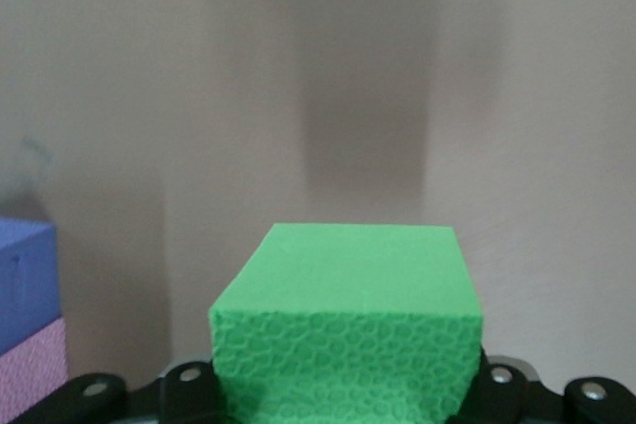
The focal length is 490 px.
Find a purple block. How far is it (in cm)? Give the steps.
Position in the image: (19, 302)
Edge pixels: (19, 220), (19, 344)
Size in the image = 344 - 220 = 124 px
True size ≈ 6.9 cm
Depth = focal length × true size / size in the image = 490 × 6.9 / 124 = 27.3 cm
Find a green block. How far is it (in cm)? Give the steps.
Position in the image: (347, 327)
Edge pixels: (214, 342), (480, 342)
Size in the image = 480 - 214 = 266 px
True size ≈ 6.0 cm
Depth = focal length × true size / size in the image = 490 × 6.0 / 266 = 11.1 cm
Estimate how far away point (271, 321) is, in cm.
10.9
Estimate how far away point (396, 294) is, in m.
0.12
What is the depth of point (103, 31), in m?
0.26
